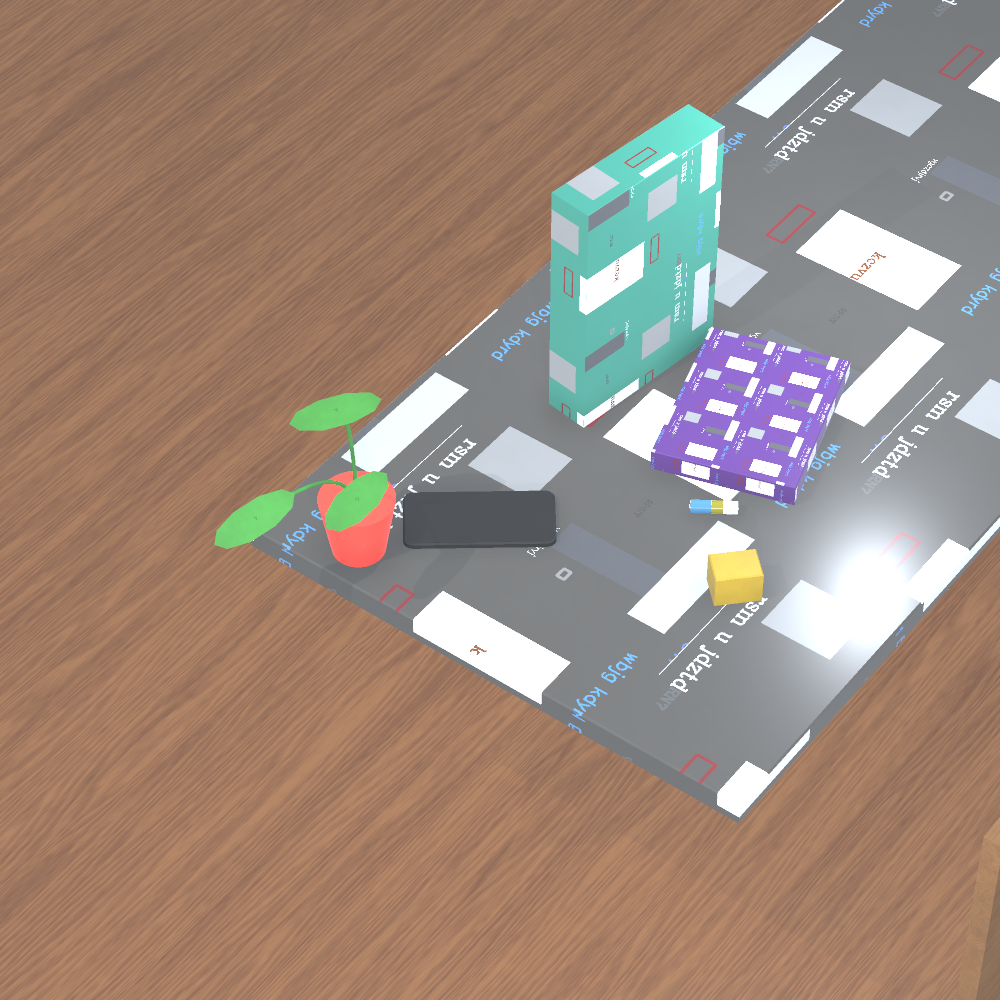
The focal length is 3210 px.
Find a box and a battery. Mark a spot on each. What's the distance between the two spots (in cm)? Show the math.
Box: at (751, 415), depth: about 341.4 cm
Battery: at (713, 507), depth: about 333.9 cm
Difference in the image plane: about 10.8 cm
Depth difference = 341.4 - 333.9 = 7.5 cm
Distance = sqrt(difference in the image plane^2 + depth difference^2) = sqrt(10.8^2 + 7.5^2) = 13.1 cm
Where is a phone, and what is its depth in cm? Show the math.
Location: (479, 519)
Edges: (403, 520), (555, 518)
Span in the image = sqrt((555 - 403)^2 + (520 - 518)^2) = 152 px
True span: about 15.8 cm
Distance = focal length * true span / span in the image = 3210 * 15.8 / 152 = 333.7 cm
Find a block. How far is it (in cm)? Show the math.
Location: (735, 577)
Edges: (707, 580), (763, 574)
Span in the image = sqrt((763 - 707)^2 + (580 - 574)^2) = 56 px
True span: about 5.7 cm
Distance = focal length * true span / span in the image = 3210 * 5.7 / 56 = 326.7 cm
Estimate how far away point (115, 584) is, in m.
4.30
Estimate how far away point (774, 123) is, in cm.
379.8
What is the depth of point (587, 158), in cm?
492.2
